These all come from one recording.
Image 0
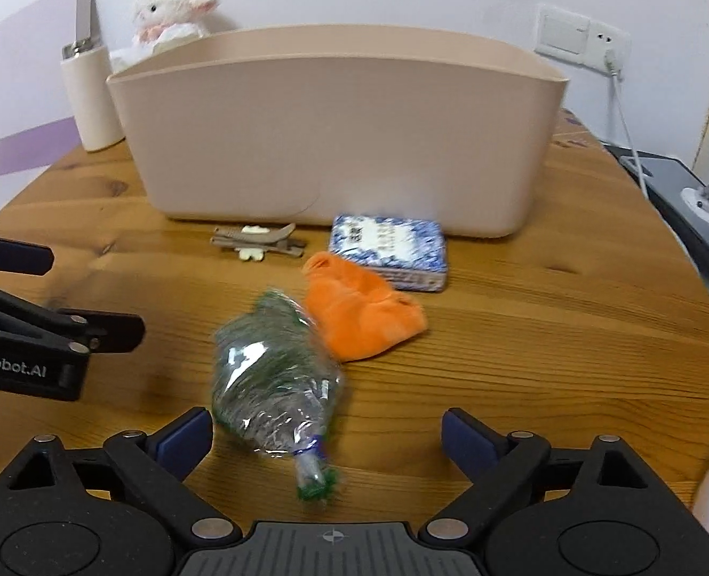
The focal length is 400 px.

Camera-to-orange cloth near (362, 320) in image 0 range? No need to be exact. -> 7 inches
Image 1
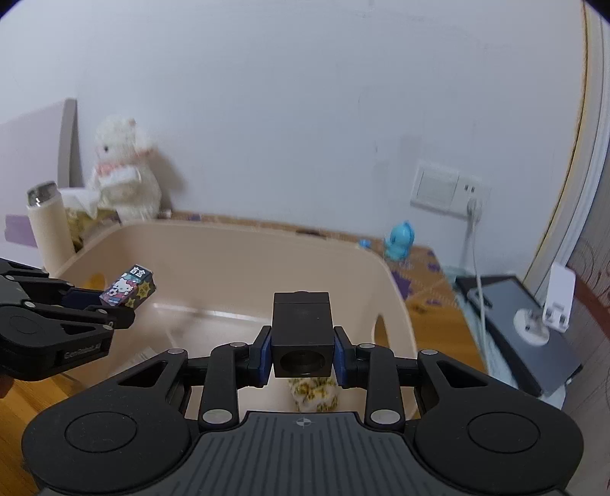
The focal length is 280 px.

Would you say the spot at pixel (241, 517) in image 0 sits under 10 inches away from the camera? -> yes
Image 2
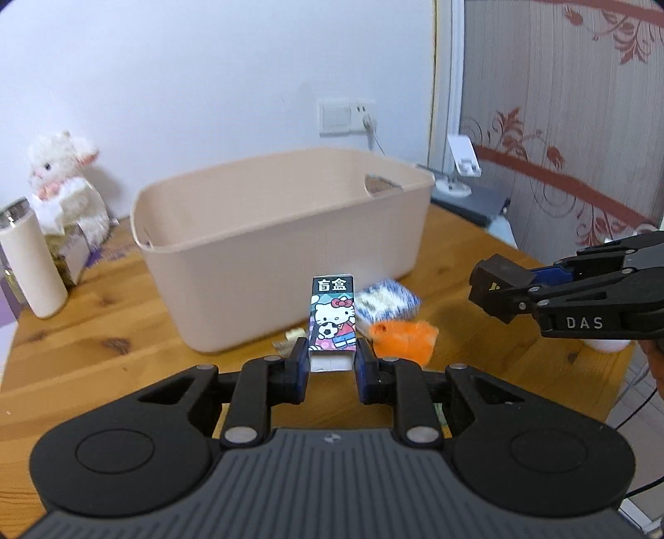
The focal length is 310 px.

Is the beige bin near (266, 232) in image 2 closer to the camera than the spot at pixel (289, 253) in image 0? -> yes
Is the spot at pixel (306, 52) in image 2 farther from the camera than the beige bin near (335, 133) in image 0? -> yes
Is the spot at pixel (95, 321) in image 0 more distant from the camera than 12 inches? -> no
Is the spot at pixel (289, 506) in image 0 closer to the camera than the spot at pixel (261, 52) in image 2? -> yes
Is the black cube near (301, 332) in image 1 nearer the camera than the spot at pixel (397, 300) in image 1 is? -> yes
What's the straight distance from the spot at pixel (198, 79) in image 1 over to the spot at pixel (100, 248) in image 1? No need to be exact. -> 15 inches
